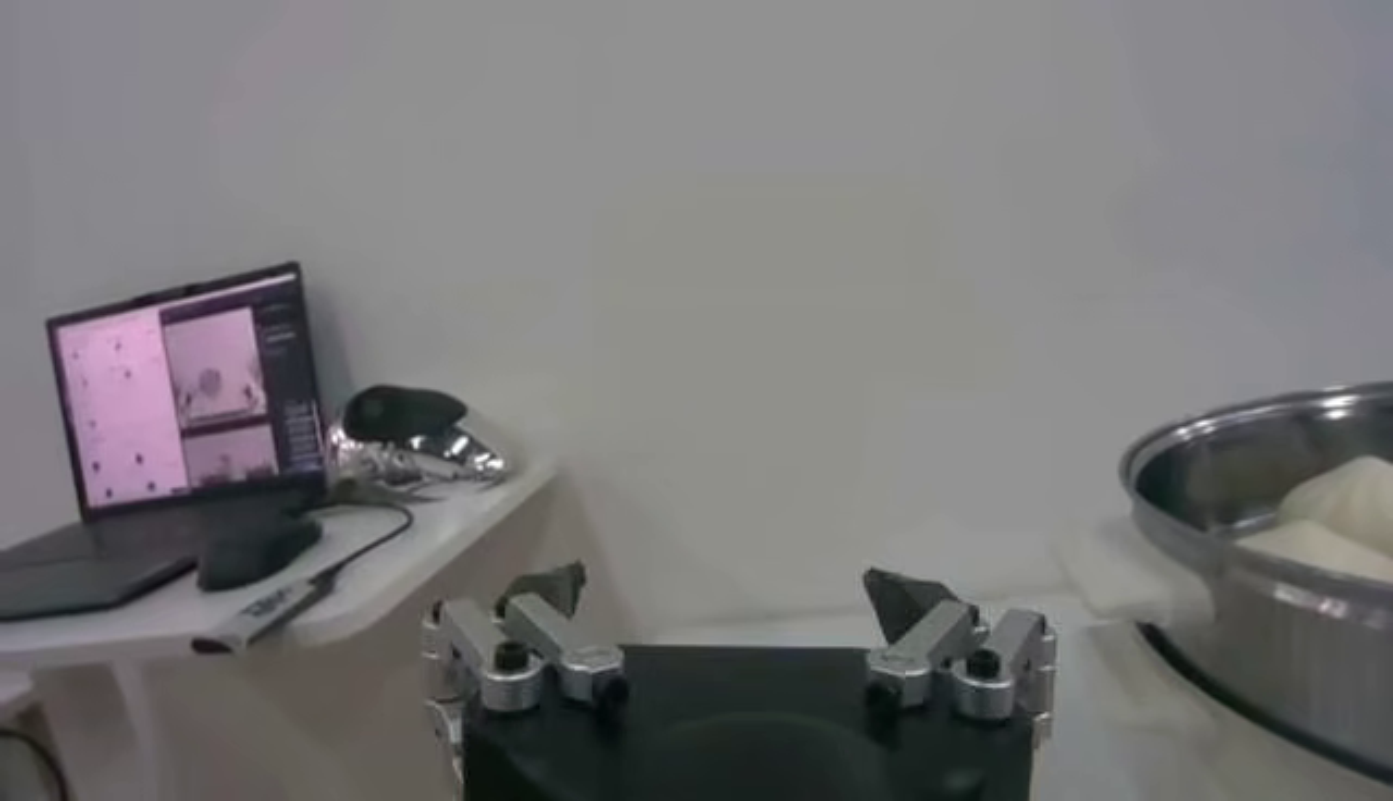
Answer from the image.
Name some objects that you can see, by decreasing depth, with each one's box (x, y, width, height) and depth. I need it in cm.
laptop: [0, 263, 326, 357]; 78.2 cm
black plastic object: [342, 385, 126, 59]; 69.0 cm
black computer mouse: [198, 518, 124, 74]; 52.7 cm
white bun: [1236, 520, 157, 63]; 31.5 cm
silver metal pot: [1121, 383, 272, 390]; 25.1 cm

